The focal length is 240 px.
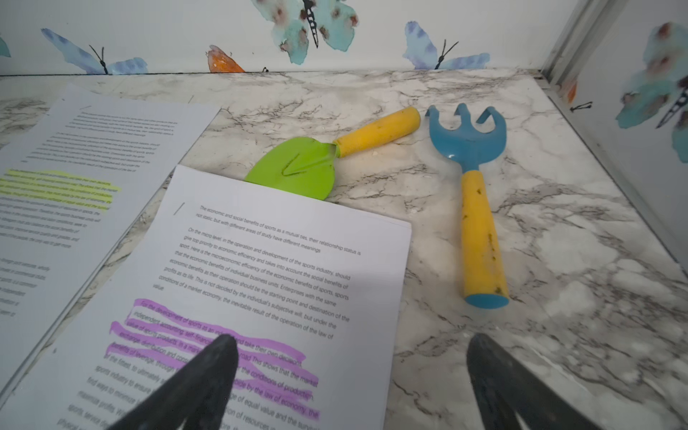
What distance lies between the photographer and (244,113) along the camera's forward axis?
11.80 inches

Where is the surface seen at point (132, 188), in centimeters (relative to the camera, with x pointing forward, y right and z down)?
(23.1, -20.6, -2.2)

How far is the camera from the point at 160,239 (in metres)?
0.20

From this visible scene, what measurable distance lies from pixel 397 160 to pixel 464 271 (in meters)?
0.12

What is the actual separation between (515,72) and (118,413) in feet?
1.72

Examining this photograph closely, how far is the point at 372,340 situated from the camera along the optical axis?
156mm

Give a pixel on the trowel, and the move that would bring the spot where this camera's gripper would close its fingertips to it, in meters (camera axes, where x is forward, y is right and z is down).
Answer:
[297,167], offset (0.118, -0.043, -0.088)

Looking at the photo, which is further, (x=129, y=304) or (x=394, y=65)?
(x=394, y=65)

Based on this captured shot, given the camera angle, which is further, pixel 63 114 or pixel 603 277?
pixel 63 114

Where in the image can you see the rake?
(467, 142)

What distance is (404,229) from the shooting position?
200 mm

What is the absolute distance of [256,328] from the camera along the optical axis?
160mm

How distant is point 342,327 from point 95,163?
0.984 ft

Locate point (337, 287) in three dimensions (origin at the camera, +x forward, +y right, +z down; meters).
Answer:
(0.175, -0.006, 0.050)

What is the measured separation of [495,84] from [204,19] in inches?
16.57

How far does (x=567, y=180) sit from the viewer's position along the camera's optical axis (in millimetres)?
228

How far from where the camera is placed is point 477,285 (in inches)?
6.01

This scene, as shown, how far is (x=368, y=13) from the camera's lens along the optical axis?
1.110ft

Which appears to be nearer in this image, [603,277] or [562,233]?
[603,277]
